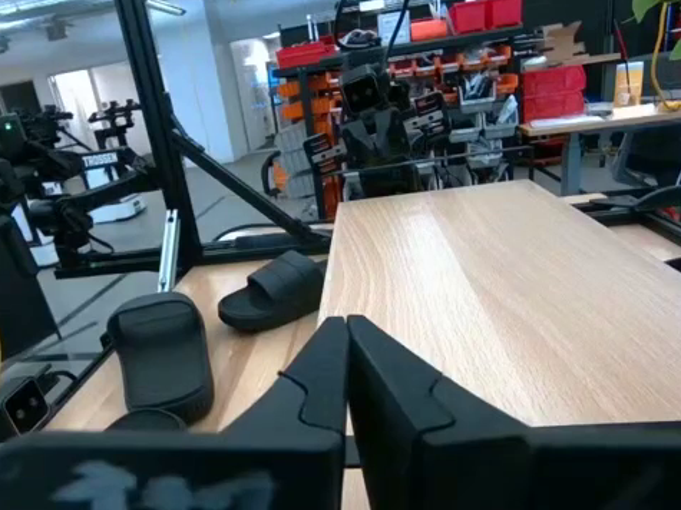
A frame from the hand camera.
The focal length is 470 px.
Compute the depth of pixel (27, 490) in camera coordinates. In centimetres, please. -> around 3.4 cm
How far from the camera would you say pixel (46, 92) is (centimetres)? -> around 395.0 cm
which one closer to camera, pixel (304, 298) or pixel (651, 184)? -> pixel (304, 298)
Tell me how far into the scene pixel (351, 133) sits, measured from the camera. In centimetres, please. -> around 57.8 cm
